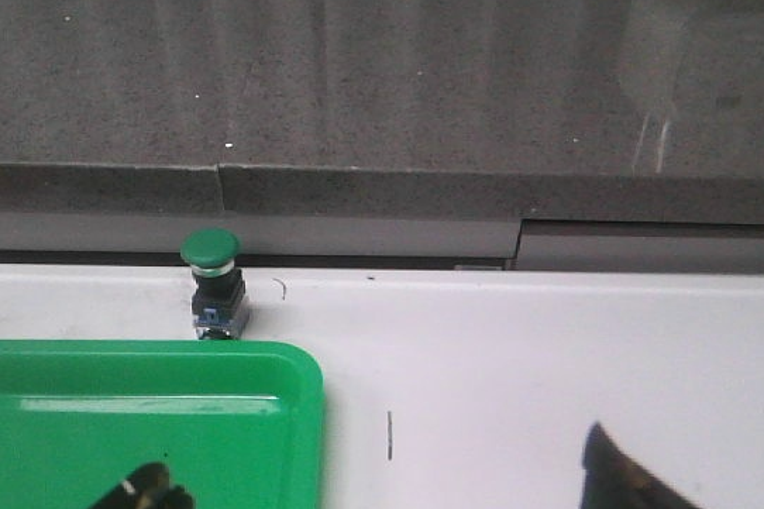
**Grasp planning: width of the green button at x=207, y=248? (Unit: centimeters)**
3.8 centimeters.

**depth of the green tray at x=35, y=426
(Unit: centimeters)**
43.8 centimeters.

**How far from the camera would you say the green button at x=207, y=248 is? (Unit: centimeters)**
45.8 centimeters.

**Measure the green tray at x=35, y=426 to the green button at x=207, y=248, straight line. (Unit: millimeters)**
154 millimeters.

